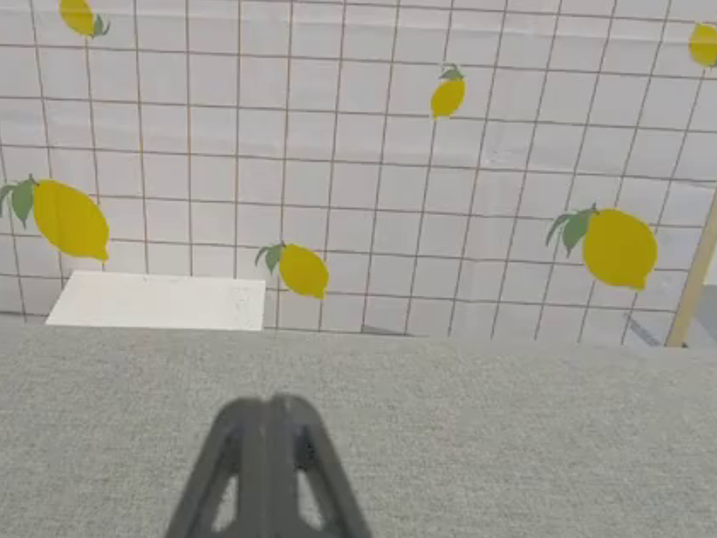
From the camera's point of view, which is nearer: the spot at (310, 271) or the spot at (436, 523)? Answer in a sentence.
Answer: The spot at (436, 523) is closest.
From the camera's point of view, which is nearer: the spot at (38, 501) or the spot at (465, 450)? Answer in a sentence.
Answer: The spot at (38, 501) is closest.
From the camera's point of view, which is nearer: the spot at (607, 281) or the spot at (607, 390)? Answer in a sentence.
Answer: The spot at (607, 390) is closest.
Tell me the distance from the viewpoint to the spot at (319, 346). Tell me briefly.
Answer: Looks like 398 mm.
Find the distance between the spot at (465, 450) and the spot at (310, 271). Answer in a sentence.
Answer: That's roughly 636 mm.
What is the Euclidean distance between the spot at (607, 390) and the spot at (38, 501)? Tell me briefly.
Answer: ~244 mm
